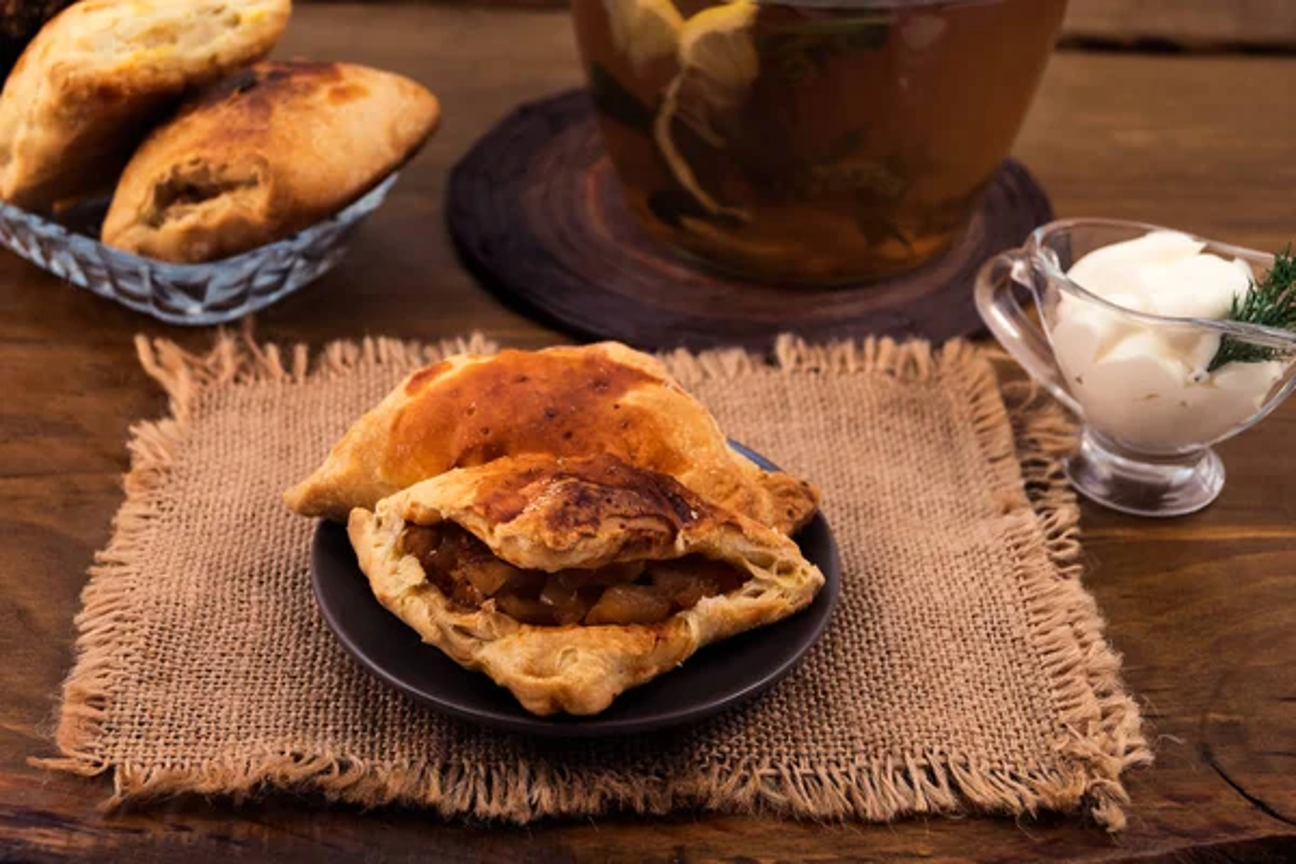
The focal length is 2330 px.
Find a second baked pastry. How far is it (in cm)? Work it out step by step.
Location: (264, 158)
Edges: (104, 227), (424, 89)
Apparent span = √((424 − 104)² + (227 − 89)²) = 348 px
True span ≈ 12.0 cm
Distance from the camera = focal length × true span / apparent span = 2330 × 12.0 / 348 = 80.3 cm
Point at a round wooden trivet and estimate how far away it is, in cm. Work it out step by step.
Location: (651, 290)
Edges: (448, 212), (970, 294)
Apparent span = √((970 − 448)² + (294 − 212)²) = 528 px
True span ≈ 20.5 cm
Distance from the camera = focal length × true span / apparent span = 2330 × 20.5 / 528 = 90.5 cm
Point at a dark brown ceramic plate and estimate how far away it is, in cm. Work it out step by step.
Location: (627, 713)
Edges: (333, 631), (800, 657)
Apparent span = √((800 − 333)² + (657 − 631)²) = 468 px
True span ≈ 12.8 cm
Distance from the camera = focal length × true span / apparent span = 2330 × 12.8 / 468 = 63.7 cm
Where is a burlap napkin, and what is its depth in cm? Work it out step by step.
Location: (824, 744)
Edges: (81, 614), (1100, 623)
Apparent span = √((1100 − 81)² + (623 − 614)²) = 1019 px
True span ≈ 30.3 cm
Distance from the camera = focal length × true span / apparent span = 2330 × 30.3 / 1019 = 69.3 cm
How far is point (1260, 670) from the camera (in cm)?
69.7
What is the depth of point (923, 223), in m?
0.871
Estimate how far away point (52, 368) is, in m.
0.819
